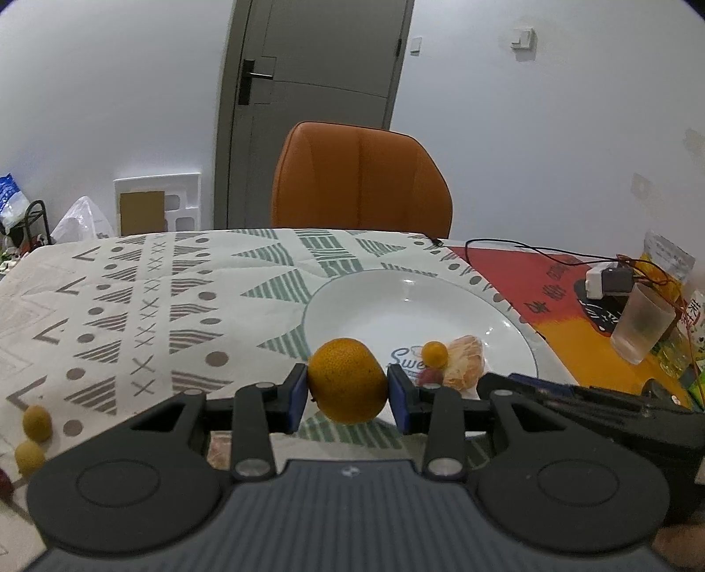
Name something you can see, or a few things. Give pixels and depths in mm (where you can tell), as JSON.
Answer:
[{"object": "white plate", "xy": [396, 299], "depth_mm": 332}, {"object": "plastic cup", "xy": [641, 328]}, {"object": "small fruit", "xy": [435, 353], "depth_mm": 270}, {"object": "segments", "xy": [463, 361], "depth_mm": 266}, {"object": "orange chair", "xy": [361, 176], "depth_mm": 766}]

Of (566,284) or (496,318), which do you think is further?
(566,284)

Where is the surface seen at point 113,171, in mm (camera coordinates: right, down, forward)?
(-1158, -602, 1213)

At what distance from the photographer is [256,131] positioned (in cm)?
140.2

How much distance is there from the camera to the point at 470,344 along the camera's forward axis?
285mm

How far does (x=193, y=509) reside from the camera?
4.3 centimetres

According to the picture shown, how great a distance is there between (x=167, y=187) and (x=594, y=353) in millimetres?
1692

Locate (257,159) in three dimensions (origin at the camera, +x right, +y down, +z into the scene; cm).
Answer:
(-45.8, -66.6, 148.0)

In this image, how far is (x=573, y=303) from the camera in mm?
470

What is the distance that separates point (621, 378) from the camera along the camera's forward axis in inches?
12.39

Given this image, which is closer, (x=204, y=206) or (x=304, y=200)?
(x=304, y=200)

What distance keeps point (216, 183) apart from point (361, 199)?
1.022 m

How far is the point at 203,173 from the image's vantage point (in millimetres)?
1415

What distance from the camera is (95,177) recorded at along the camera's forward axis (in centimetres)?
118.4

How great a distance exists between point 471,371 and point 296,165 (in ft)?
1.785

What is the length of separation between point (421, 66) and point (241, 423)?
1.684 m

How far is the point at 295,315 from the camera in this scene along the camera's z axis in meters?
0.310

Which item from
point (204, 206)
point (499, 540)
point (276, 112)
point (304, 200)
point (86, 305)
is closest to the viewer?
point (499, 540)
